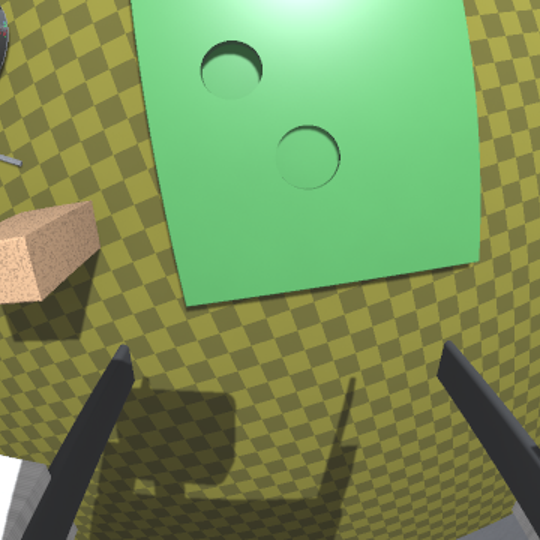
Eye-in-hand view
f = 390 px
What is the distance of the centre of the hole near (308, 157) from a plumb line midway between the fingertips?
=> 6.1 centimeters
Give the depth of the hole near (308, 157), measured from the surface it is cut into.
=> 0.3 centimeters
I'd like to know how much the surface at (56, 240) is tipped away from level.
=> 90°
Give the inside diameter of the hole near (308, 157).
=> 3.0 centimeters
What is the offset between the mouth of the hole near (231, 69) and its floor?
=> 0.9 centimeters
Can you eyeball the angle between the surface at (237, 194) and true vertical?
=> 90°
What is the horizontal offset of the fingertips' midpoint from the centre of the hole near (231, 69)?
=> 10.2 centimeters
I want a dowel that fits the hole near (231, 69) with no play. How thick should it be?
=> 2.8 centimeters
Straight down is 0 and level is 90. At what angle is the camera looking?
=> 21°
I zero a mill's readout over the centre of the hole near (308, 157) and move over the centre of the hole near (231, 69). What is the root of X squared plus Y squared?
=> 5.3 centimeters
